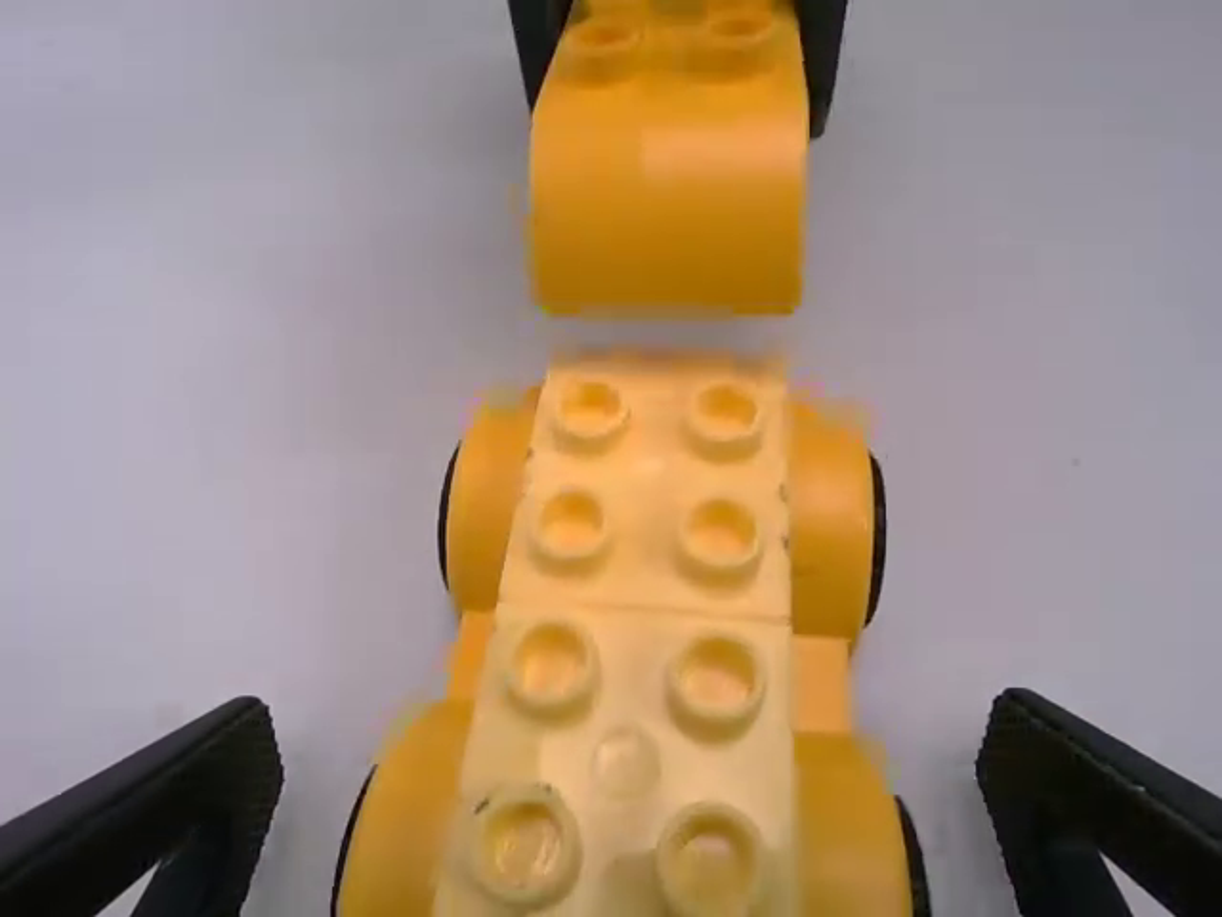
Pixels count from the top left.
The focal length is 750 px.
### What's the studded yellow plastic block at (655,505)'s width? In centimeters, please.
Looks like 3.1 cm.

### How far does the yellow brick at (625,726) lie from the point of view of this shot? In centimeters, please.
That's 7.4 cm.

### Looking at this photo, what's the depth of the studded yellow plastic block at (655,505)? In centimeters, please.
It's roughly 8.7 cm from the lens.

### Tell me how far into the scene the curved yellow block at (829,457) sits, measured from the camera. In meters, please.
0.098 m from the camera.

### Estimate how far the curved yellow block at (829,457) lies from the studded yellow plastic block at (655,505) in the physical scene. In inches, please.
Around 1.0 in.

